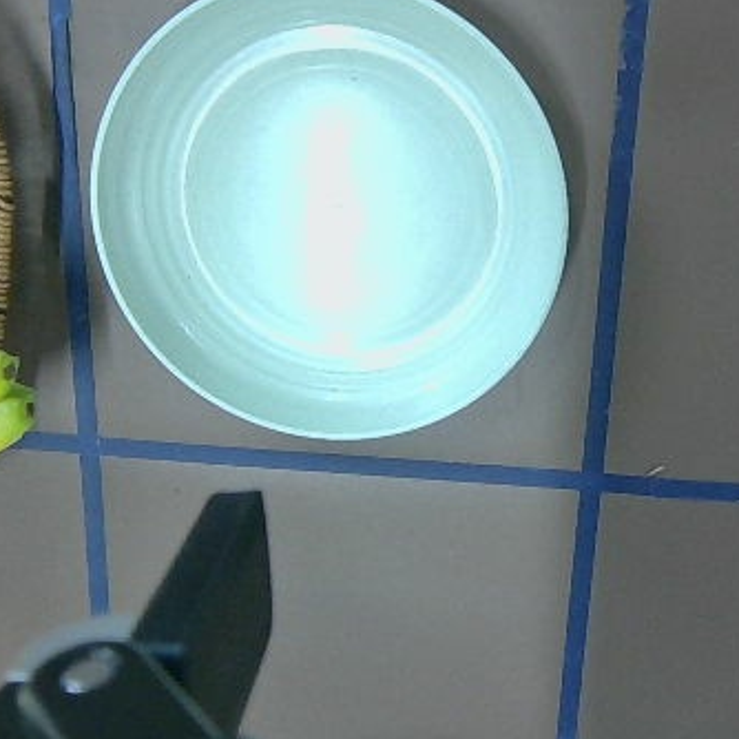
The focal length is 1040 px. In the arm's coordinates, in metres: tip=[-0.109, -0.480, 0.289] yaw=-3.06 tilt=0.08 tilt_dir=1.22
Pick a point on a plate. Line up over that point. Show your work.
Plate: at (330, 195)
Going straight down, the gripper lands at: (568, 159)
Error right in the picture ≈ -0.100 m
Error up in the picture ≈ -0.014 m
Picture right, in the arm's axes = (cos(yaw), sin(yaw)) = (cos(-3.06), sin(-3.06)) = (-0.997, -0.082)
Picture up, in the arm's axes = (-sin(yaw), cos(yaw)) = (0.082, -0.997)
Move = error right × picture right + error up × picture up = -0.100 × (-0.997, -0.082) + (-0.014) × (0.082, -0.997) = (0.099, 0.022) m
New position = tip + move = (-0.109, -0.480) + (0.099, 0.022) = (-0.010, -0.458) m
Length of the move = √(0.099² + 0.022²) = 0.101 m
Already lined up (within 0.02 m)? 0.101 ≥ 0.02, so no
